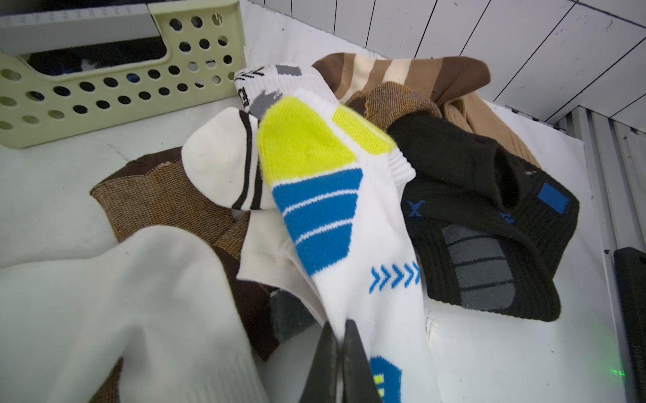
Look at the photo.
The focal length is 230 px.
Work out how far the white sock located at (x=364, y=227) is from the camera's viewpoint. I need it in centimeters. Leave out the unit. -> 10.6
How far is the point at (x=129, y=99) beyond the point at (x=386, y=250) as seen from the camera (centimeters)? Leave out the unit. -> 7.9
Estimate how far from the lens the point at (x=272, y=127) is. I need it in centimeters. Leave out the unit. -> 10.5
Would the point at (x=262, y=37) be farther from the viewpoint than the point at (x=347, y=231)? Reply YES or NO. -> YES
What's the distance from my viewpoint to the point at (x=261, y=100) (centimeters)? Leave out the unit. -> 17.3
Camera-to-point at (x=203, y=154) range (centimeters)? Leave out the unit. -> 15.3
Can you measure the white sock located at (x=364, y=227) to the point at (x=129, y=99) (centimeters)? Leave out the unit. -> 22.4
